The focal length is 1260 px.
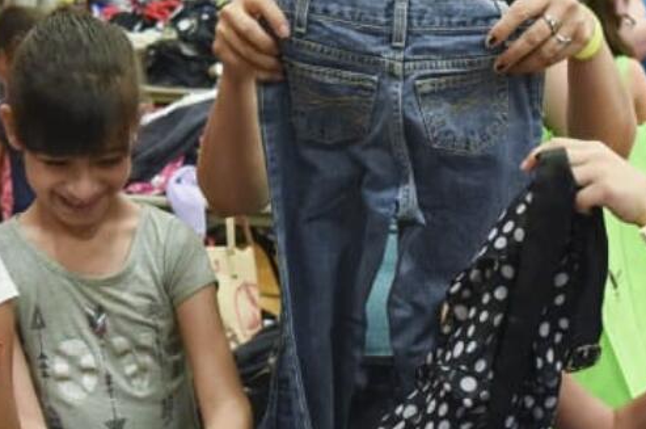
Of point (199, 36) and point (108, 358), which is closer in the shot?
point (108, 358)

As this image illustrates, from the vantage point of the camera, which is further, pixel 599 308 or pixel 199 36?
pixel 199 36

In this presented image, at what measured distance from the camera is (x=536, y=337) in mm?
1579

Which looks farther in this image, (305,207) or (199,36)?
(199,36)

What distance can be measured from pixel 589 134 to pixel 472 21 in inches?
11.1

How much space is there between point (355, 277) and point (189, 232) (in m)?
0.27

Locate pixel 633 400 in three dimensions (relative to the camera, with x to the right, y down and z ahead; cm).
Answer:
(45, 27, 181)

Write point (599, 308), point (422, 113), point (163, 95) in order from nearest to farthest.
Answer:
point (599, 308) < point (422, 113) < point (163, 95)

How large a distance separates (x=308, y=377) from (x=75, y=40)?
617 millimetres

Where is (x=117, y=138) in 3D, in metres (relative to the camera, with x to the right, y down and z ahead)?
(-0.30, -0.11, 1.86)

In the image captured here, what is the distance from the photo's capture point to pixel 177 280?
6.39 feet

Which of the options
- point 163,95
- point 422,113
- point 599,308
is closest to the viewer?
point 599,308

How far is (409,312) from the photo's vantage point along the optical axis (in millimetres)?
1923

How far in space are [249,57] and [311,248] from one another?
0.31 metres

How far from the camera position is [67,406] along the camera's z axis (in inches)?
73.6

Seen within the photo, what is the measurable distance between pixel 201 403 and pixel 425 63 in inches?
24.4

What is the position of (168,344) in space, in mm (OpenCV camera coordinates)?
(-239, 201, 1948)

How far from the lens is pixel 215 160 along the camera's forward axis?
2.03 meters

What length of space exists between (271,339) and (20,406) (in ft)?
2.48

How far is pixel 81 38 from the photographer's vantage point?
1.89 m

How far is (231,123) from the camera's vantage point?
1.99m

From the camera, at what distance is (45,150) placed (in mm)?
1835

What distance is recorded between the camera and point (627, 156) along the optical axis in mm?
2160
